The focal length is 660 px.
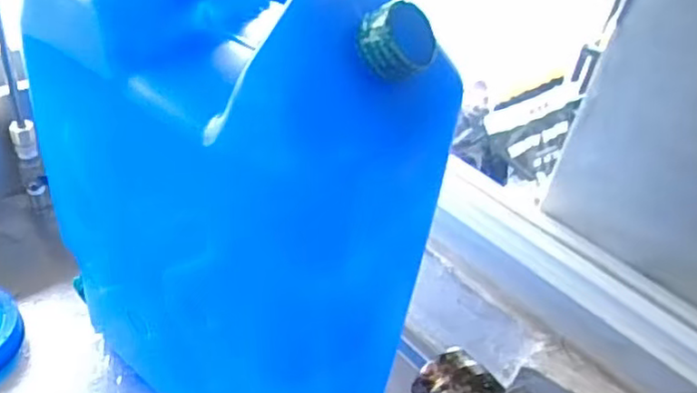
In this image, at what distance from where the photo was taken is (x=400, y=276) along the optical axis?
1.601 feet

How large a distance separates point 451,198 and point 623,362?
0.634 ft

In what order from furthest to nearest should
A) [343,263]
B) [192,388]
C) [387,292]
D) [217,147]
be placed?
[192,388]
[387,292]
[343,263]
[217,147]

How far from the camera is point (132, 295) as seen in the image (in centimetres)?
52.6

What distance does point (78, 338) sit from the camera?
66.0cm

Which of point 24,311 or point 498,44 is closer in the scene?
point 24,311

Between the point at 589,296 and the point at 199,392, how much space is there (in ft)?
1.069

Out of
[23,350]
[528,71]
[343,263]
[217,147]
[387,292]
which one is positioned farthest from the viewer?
[528,71]

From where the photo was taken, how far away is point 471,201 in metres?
0.643

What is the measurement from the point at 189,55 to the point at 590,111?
347mm

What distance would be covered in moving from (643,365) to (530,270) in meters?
0.107

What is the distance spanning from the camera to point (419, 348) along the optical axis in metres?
0.706

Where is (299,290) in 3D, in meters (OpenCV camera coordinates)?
(-0.033, 0.060, 0.416)

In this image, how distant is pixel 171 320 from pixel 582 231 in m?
0.369

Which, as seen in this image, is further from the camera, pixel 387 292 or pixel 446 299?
pixel 446 299

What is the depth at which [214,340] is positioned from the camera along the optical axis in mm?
462

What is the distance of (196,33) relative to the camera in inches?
17.46

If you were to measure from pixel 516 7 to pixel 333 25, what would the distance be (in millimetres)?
1709

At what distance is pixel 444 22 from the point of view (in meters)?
2.082

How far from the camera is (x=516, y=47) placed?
78.37 inches

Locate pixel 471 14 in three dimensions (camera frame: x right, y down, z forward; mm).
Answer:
(330, -518, 2035)

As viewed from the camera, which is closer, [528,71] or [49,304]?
[49,304]

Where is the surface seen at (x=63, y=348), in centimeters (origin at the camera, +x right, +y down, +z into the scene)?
(-30.3, 16.2, 64.8)
